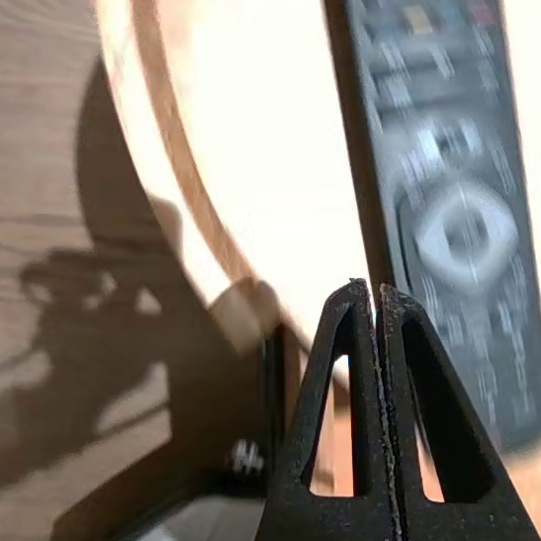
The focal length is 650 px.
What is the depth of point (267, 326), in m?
0.211
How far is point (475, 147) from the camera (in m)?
0.197
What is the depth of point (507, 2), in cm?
21.2
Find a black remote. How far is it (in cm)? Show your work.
Position in the image: (413, 8)
Endpoints: (361, 215), (525, 188)
Apparent span = sqrt((525 - 361)^2 + (215 - 188)^2) = 166 px
Physical span ≈ 5.2 cm
Depth = focal length * physical span / apparent span = 650 * 5.2 / 166 = 20.4 cm
